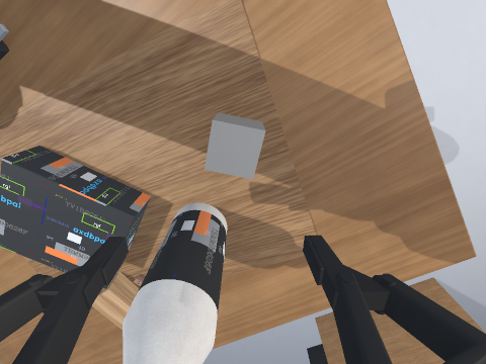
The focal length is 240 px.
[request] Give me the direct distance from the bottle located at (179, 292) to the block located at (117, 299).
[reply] I get 179 millimeters.
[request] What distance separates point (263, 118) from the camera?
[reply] Somewhere near 214 millimeters.
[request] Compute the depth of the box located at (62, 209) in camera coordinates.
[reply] About 203 millimeters from the camera.
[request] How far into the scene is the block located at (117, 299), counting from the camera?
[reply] Somewhere near 268 millimeters.
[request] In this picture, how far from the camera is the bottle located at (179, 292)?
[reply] The bottle located at (179, 292) sits about 145 millimeters away.
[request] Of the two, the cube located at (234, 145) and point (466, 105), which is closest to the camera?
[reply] The cube located at (234, 145), I think.
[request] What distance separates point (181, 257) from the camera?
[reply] About 172 millimeters from the camera.
